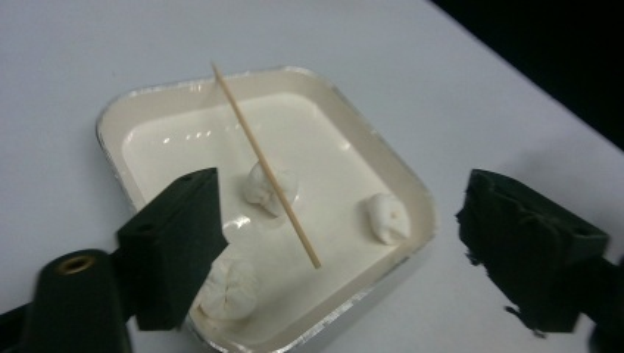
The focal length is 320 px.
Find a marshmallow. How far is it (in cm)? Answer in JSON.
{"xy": [389, 218], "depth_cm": 18.6}
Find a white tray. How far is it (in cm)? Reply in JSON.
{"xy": [169, 133], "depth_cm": 18.3}
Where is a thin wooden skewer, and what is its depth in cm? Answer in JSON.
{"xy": [270, 174], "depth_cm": 16.7}
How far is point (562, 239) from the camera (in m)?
0.062
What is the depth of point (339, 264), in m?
0.168
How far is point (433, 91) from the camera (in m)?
0.314
